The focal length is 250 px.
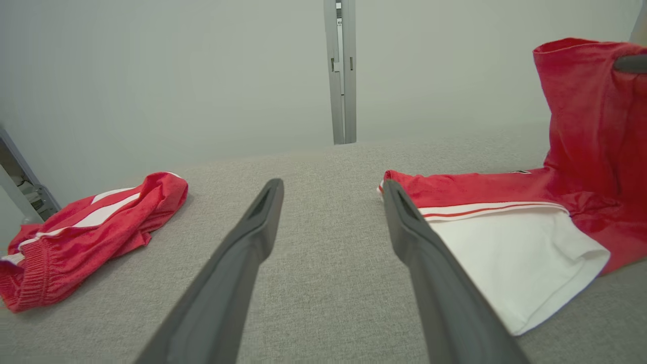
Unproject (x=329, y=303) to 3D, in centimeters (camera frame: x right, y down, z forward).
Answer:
(0.6, 11.2, 21.1)

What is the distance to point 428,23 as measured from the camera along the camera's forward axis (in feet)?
2.210

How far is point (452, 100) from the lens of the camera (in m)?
0.793

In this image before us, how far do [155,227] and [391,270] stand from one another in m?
0.287

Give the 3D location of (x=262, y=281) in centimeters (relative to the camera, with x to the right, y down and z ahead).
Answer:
(-5.8, 10.3, 23.3)

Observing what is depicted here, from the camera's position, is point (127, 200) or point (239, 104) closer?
point (127, 200)

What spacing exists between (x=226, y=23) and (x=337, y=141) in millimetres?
452

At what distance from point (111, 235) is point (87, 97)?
26.25 inches

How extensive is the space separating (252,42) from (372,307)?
0.686 m

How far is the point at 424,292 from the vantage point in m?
0.074

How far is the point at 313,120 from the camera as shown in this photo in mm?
778

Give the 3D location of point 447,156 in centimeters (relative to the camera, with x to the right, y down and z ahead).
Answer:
(20.6, -2.8, 40.7)

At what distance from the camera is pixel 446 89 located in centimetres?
77.4

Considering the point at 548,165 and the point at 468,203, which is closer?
the point at 468,203

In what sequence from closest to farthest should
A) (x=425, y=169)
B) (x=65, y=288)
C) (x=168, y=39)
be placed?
(x=65, y=288) → (x=425, y=169) → (x=168, y=39)

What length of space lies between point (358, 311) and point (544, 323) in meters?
0.148

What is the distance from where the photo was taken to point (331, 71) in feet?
2.340

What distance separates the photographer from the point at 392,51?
27.63 inches

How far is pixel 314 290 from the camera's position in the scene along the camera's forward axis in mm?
221

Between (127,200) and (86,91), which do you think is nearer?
(127,200)

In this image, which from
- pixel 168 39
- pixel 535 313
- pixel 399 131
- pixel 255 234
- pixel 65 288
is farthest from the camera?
pixel 399 131

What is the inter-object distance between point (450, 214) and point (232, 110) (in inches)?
26.30

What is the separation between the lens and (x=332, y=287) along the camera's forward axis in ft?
0.729
